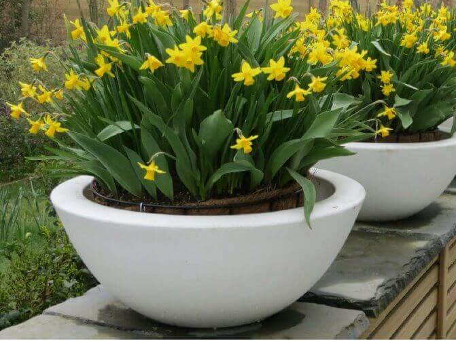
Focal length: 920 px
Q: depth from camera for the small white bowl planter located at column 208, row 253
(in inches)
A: 53.2 inches.
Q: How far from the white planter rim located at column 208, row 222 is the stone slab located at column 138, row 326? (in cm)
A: 28.3 centimetres.
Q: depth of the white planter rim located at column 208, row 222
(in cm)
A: 135.5 centimetres.
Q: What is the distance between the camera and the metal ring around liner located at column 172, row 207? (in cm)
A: 142.6 centimetres.
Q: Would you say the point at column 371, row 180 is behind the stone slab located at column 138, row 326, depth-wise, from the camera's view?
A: Yes.
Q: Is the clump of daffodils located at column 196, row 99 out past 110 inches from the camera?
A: No.
